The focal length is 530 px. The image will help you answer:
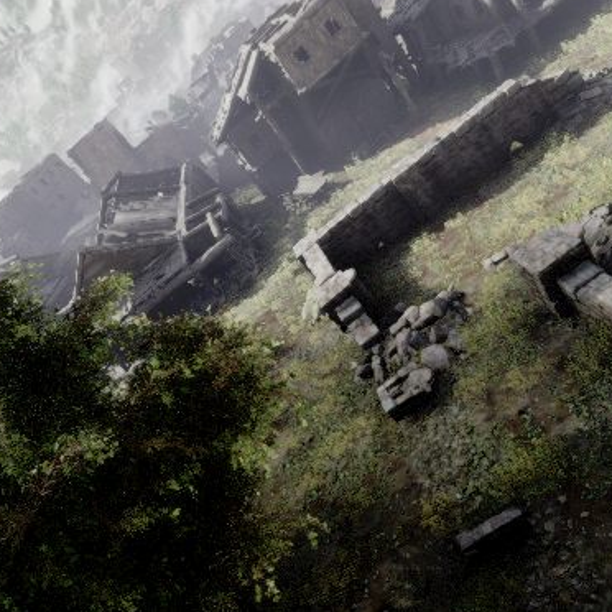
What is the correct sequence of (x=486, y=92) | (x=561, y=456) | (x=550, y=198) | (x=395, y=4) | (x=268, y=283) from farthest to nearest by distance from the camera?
(x=395, y=4)
(x=486, y=92)
(x=268, y=283)
(x=550, y=198)
(x=561, y=456)

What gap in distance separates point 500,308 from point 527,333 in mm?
1537

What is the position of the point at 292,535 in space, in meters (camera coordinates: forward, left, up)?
(13.29, 0.37, -6.00)

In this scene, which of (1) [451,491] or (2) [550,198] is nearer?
(1) [451,491]

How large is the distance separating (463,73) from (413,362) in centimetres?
2789

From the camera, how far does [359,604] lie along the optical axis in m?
10.5

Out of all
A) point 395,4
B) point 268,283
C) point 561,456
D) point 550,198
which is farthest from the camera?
point 395,4

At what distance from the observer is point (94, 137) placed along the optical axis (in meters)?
57.7

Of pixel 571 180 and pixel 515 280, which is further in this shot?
pixel 571 180

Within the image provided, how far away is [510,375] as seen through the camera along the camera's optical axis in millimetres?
13067

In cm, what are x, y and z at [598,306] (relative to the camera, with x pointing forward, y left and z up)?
(1191, -647, -6)

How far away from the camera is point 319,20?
31.7m

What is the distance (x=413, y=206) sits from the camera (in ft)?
73.9

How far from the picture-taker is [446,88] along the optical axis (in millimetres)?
35886

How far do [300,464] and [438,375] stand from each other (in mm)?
4830

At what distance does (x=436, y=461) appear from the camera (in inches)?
486

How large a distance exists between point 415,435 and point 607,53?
21.2 meters

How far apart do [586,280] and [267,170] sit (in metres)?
31.4

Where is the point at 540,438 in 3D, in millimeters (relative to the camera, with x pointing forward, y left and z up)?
(11349, -5054, -2895)

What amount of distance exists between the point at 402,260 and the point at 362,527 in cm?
1195

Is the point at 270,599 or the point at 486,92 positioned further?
the point at 486,92

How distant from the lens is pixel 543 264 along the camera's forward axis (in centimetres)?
1312

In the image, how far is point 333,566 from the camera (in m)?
11.8
